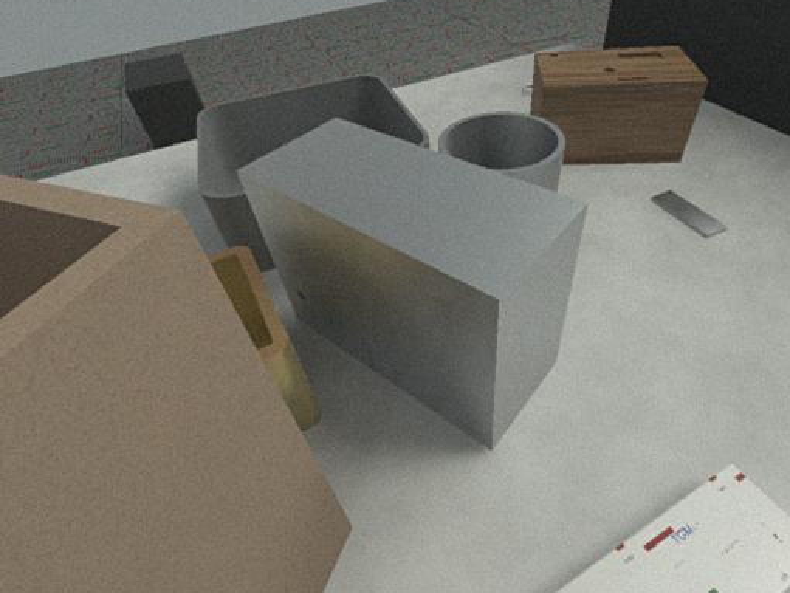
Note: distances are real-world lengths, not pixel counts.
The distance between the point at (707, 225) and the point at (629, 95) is 5.3 inches.
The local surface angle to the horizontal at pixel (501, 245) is 0 degrees.
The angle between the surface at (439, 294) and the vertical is 0 degrees.
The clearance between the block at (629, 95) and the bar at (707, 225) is 2.1 inches.
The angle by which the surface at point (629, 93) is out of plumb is 0 degrees.
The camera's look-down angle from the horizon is 45 degrees.
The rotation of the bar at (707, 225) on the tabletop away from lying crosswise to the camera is 69 degrees.
